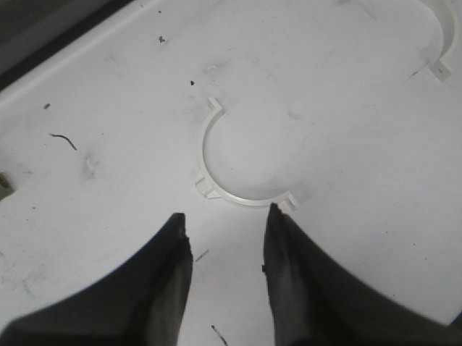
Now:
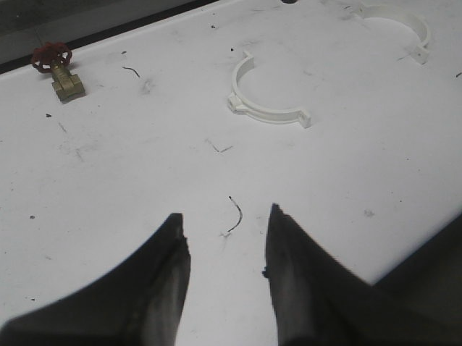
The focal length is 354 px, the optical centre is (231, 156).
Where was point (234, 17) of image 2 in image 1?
[188, 14]
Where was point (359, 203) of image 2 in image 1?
hidden
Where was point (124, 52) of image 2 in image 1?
[47, 105]
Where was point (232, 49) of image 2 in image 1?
[192, 82]
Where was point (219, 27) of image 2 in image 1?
[169, 40]
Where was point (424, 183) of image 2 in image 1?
[432, 282]
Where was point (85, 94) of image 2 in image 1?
[12, 190]
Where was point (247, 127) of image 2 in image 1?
[223, 218]
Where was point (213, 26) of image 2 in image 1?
[161, 38]
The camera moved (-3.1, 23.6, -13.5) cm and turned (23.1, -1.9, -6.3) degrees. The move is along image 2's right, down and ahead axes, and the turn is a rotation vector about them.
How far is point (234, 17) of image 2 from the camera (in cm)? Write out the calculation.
Same point in image 1: (188, 14)
Lens distortion: small
Corrected for the turn = (188, 14) rotated by (-23.1, 1.9, 6.3) degrees = (210, 161)
Disparity in y = 161 - 17 = 144 px
Pixels from centre = 161 - 156 = 5 px
Depth = (focal length * move down - pixels from centre * move ahead) / disparity = (354 * 23.6 - 5 * (-13.5)) / 144 = (8354.4 - (-67.5)) / 144 = 8421.9 / 144 = 58.5 cm
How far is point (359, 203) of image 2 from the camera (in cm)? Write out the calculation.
Same point in image 1: hidden, so can't triangulate
Estimated depth ≈ 37.8 cm
